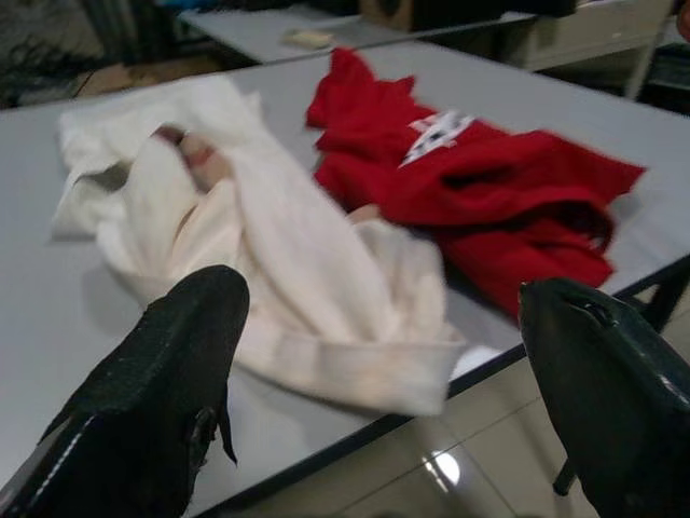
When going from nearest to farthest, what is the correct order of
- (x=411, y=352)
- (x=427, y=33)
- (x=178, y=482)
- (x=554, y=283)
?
1. (x=178, y=482)
2. (x=554, y=283)
3. (x=411, y=352)
4. (x=427, y=33)

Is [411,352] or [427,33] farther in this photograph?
[427,33]

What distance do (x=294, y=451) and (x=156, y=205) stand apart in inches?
7.75

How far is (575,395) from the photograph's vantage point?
3.03 inches

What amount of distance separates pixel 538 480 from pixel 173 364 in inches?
39.88

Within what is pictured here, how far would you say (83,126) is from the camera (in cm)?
50.8

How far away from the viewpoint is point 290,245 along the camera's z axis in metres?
0.279

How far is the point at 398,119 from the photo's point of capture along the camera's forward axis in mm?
443

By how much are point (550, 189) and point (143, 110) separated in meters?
0.473

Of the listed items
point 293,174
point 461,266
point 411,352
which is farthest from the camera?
point 293,174

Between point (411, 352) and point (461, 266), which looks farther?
point (461, 266)

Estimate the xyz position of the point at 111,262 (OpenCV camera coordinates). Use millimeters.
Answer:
(-154, 1, 282)

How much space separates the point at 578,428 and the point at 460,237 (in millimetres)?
201

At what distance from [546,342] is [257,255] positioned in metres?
0.218

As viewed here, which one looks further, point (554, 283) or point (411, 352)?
point (411, 352)

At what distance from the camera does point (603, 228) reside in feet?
0.957

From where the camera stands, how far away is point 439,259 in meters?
0.262

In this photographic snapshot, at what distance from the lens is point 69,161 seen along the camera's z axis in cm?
44.2

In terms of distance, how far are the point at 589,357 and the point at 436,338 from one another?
5.90 inches

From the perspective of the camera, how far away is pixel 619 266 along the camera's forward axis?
305 mm

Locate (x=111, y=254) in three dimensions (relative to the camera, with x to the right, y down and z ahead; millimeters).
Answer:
(-158, -5, 288)

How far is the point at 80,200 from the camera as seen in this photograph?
354 millimetres

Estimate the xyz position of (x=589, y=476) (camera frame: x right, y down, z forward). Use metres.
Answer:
(0.041, 0.037, 0.073)
